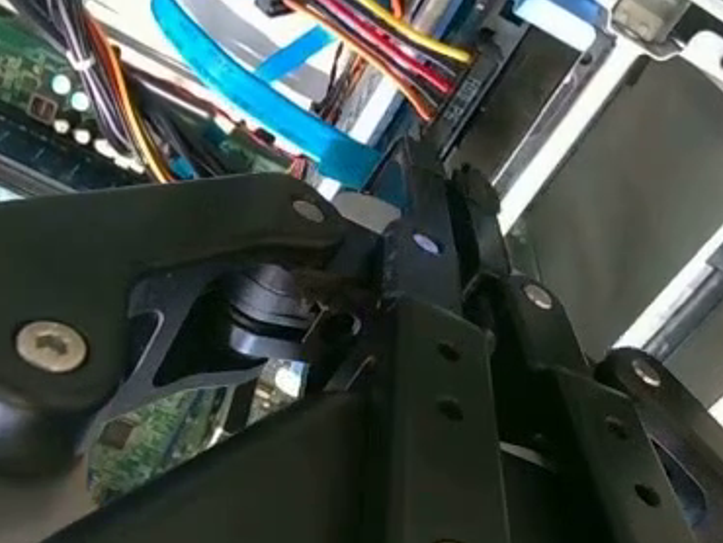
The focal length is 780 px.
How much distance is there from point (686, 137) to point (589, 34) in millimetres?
94

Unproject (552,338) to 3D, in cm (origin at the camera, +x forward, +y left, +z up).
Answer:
(12.0, -3.0, -1.0)

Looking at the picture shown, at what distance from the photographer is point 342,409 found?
89mm

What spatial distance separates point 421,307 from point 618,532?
1.40 inches

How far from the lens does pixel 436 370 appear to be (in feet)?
0.297

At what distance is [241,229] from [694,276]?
0.372 feet

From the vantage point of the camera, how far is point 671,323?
0.582 feet

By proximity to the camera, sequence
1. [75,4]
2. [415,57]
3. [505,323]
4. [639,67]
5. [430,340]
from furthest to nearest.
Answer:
[639,67] → [75,4] → [415,57] → [505,323] → [430,340]

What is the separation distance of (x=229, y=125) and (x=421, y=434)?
215 millimetres

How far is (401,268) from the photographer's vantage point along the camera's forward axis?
112 mm

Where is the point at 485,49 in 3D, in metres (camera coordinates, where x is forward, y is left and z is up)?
(0.159, -0.026, 0.046)

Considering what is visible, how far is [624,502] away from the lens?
8.4 cm

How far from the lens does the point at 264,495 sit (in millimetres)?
74

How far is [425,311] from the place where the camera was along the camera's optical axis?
0.100 metres

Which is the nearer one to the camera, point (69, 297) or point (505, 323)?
point (69, 297)

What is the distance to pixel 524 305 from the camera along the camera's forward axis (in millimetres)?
126

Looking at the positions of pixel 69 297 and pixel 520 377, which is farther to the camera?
pixel 520 377

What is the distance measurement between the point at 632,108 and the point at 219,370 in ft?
0.741

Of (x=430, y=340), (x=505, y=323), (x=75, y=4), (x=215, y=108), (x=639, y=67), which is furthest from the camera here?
(x=639, y=67)

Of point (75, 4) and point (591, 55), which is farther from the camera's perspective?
point (75, 4)

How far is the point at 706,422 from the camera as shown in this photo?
0.375 ft

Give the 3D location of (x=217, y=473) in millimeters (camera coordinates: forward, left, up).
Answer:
(75, 14, -19)

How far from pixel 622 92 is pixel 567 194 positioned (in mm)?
46
